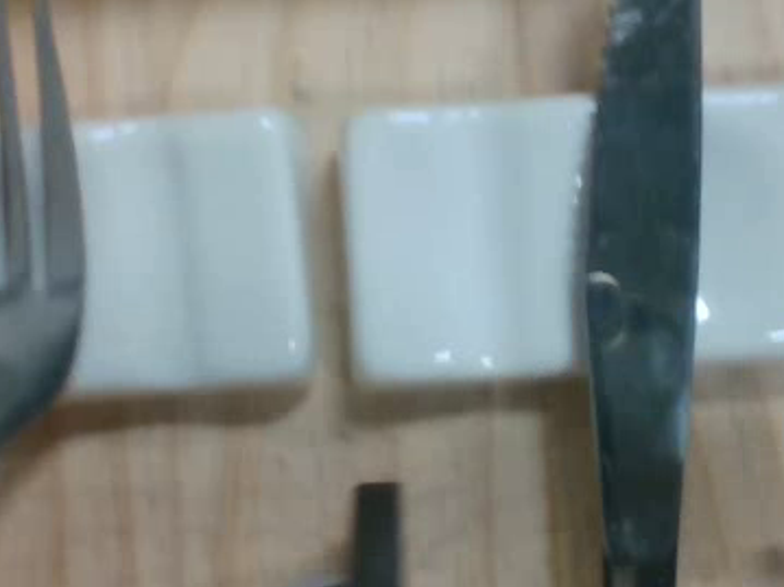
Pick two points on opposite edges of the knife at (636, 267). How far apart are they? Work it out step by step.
True size ≈ 1.8 cm
Edge pixels: (585, 267), (696, 269)
Size in pixels = √((696 − 585)² + (269 − 267)²) = 111 px
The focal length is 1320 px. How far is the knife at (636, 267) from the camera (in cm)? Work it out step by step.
Depth = focal length × true size ÷ size in pixels = 1320 × 1.8 ÷ 111 = 21.4 cm
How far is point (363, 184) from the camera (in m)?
0.21
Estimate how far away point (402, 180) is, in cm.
21.2
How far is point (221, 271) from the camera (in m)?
0.21
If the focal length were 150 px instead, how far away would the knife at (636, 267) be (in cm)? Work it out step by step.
Depth = focal length × true size ÷ size in pixels = 150 × 1.8 ÷ 111 = 2.4 cm
